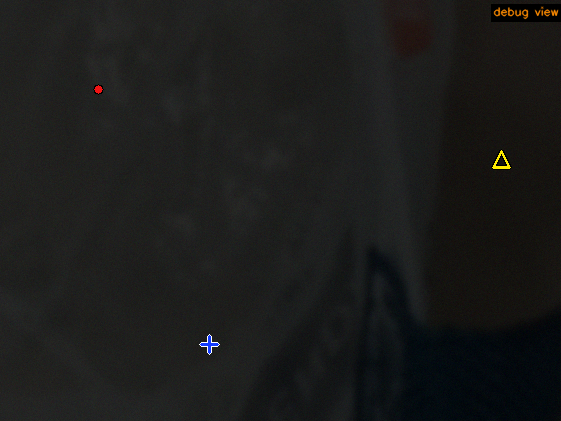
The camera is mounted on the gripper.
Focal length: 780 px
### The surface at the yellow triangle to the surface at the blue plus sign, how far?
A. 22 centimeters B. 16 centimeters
B.

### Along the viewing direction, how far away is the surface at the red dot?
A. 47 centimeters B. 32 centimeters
B.

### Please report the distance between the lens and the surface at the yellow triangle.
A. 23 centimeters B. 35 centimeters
B.

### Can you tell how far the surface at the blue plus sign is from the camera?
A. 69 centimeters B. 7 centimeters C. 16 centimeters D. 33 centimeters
D.

